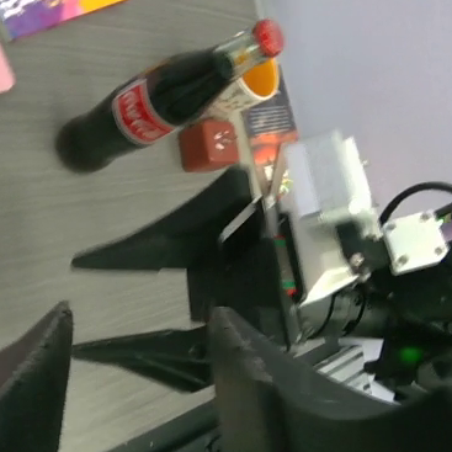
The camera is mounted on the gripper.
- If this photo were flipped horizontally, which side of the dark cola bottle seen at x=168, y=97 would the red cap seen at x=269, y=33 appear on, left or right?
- Left
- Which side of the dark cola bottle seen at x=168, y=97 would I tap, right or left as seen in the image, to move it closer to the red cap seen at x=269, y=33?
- Left
